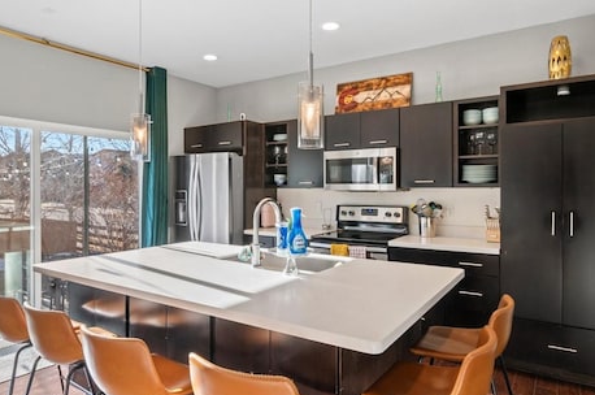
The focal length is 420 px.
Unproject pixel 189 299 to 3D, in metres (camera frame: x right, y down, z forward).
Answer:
(-0.46, 0.43, 1.77)

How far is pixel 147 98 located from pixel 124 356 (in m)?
3.66

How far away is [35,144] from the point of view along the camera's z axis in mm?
3733

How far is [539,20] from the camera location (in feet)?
11.8

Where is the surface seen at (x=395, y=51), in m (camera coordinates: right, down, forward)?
(0.99, -1.49, 4.35)

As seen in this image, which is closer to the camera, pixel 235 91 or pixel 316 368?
pixel 316 368

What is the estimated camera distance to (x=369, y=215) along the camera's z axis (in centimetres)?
455

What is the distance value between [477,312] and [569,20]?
252 cm

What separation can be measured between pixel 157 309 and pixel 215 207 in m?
2.49

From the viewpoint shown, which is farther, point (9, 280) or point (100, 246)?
point (100, 246)

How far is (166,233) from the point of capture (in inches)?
190

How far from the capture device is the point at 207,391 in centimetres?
136

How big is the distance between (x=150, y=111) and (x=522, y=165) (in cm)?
370

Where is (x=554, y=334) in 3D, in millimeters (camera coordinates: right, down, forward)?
(1861, 998, 3234)

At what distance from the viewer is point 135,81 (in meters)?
4.58

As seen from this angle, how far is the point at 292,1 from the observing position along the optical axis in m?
3.09

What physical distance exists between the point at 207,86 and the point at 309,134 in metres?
3.79

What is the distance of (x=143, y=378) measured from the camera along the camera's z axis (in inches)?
61.3

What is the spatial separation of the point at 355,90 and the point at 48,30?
3.02m

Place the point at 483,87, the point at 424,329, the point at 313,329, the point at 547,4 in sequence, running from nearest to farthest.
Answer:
the point at 313,329, the point at 424,329, the point at 547,4, the point at 483,87

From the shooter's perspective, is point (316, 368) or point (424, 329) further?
point (424, 329)

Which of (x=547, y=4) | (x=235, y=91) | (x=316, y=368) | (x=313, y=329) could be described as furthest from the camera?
(x=235, y=91)

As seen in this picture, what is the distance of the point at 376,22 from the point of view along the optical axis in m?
3.55
